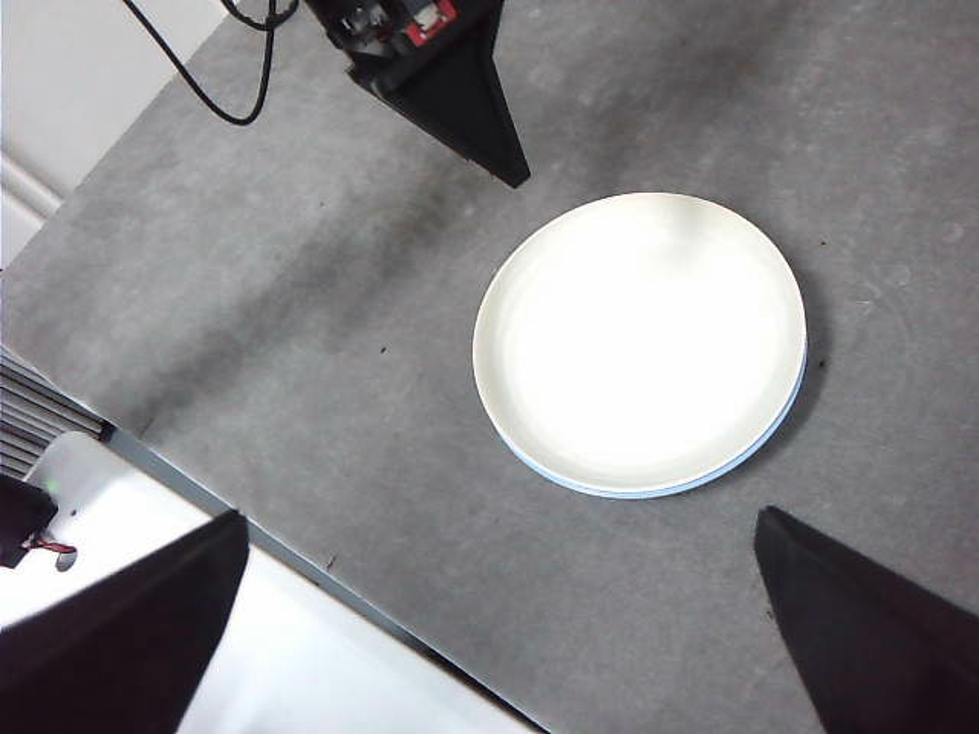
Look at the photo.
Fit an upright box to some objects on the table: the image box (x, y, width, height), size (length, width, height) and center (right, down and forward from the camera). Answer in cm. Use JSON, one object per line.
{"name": "white plate", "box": [473, 193, 333, 306], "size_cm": [20.3, 20.1, 2.5], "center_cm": [8.9, -1.8, 44.2]}

